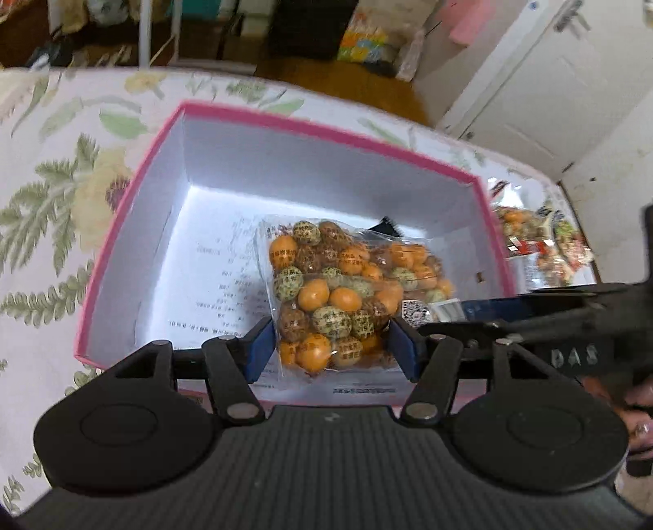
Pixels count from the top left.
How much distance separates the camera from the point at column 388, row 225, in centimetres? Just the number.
33.3
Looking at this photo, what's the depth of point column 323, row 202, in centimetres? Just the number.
31.4
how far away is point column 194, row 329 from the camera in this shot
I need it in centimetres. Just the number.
22.7
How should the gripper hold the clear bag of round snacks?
Gently, without crushing the contents.
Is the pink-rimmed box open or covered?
The box is open at the top.
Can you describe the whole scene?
A black gripper with blue-tipped fingers is reaching towards a clear bag of round orange and brown speckled pieces in a white box with a pink rim. The box sits on a table covered with a leafy, flowery cloth, and another shiny packet lies beyond it. A pale door and assorted household items are in the background.
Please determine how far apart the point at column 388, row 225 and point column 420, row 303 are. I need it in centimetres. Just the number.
17.5
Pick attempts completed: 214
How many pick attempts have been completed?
214 pick attempts
